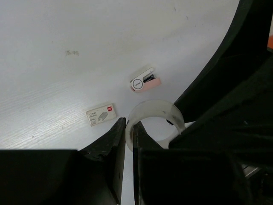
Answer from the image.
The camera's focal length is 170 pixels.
Prompt: Planning a pinch grasp: is the staple box near (101,115) narrower than the 2.3 inches finger gap? Return a boolean.
Response: true

Prompt: Give me a length estimate for the staple box near (101,115). I need it in inches.
Response: 2.1

Prompt: If I'm looking through this camera, how far away is the staple box near (101,115)? I need it in inches.
Response: 13.2

